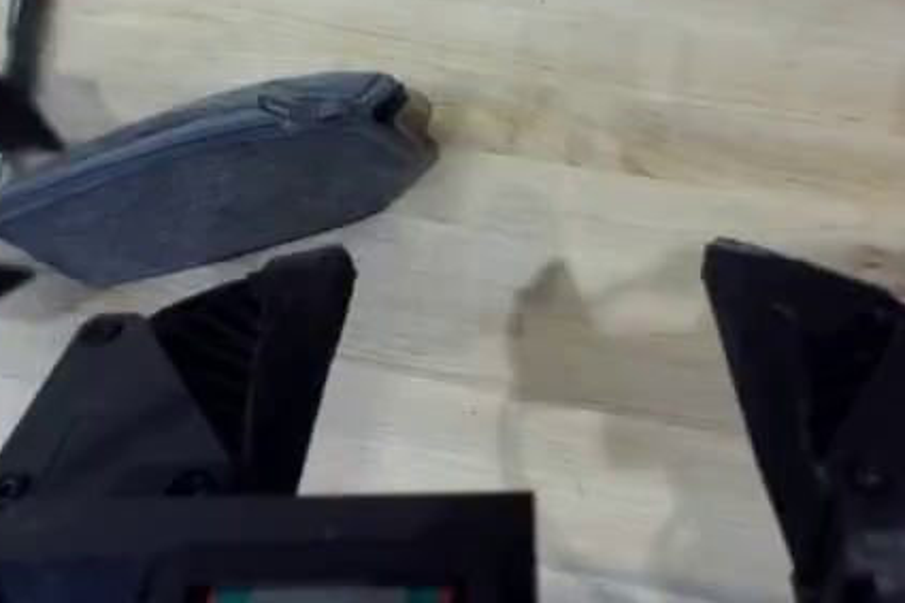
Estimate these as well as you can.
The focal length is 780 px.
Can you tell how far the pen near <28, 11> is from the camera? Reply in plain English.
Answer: As far as I can tell, the pen near <28, 11> is 50.0 cm from the camera.
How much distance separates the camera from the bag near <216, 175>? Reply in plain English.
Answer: The camera depth at the bag near <216, 175> is 40.6 cm.
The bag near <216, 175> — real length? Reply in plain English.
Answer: The maximum extent of the bag near <216, 175> is roughly 24.0 cm.
